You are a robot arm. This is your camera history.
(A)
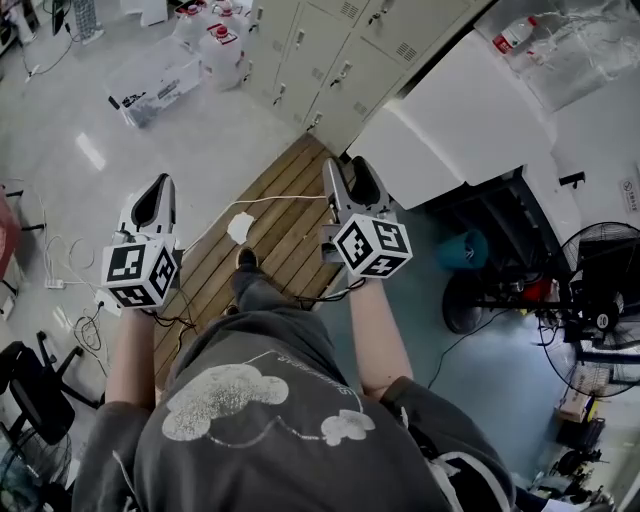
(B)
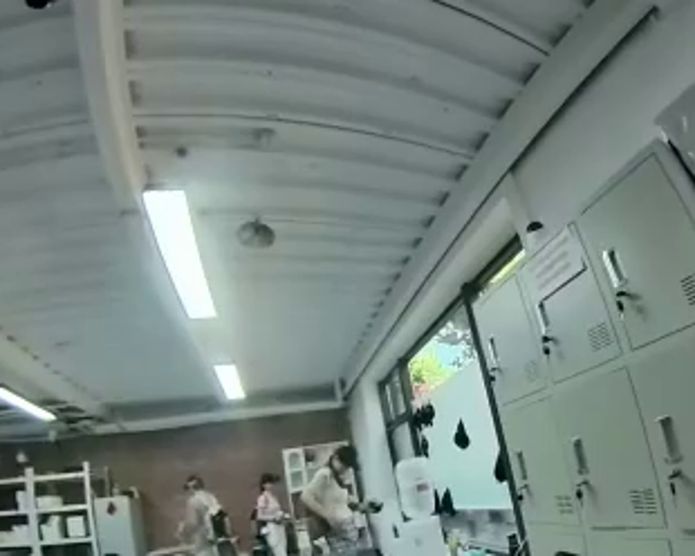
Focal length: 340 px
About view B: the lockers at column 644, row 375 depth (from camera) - 56cm
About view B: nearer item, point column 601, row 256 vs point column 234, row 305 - point column 601, row 256
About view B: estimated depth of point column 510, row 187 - 183cm
